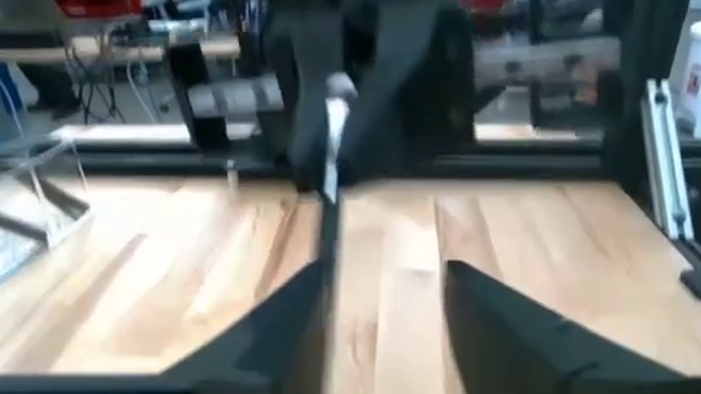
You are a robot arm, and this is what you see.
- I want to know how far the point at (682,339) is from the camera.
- about 298 millimeters
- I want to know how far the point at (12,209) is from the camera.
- about 405 millimeters
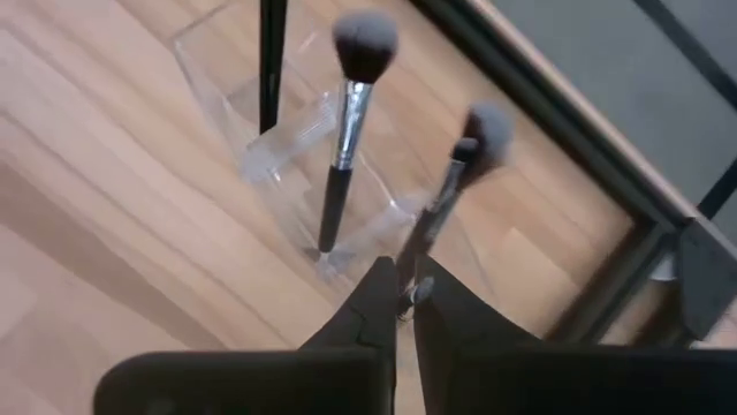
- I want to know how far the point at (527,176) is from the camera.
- about 266 millimeters
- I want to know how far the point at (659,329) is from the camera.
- about 264 millimeters
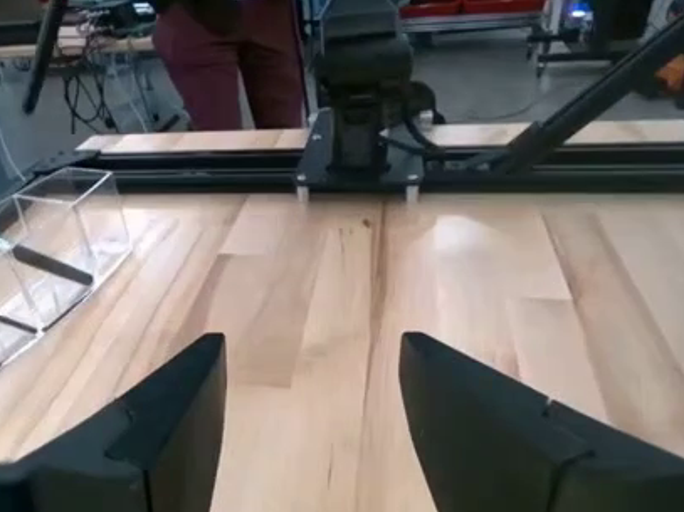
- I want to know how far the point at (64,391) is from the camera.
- about 341 millimeters
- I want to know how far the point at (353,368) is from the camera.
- about 355 millimeters
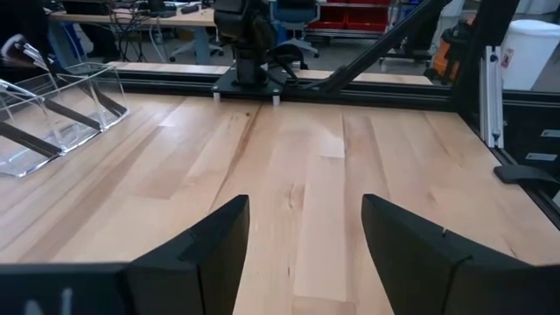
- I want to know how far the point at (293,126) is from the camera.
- about 429 millimeters
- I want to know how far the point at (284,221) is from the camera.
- about 274 millimeters
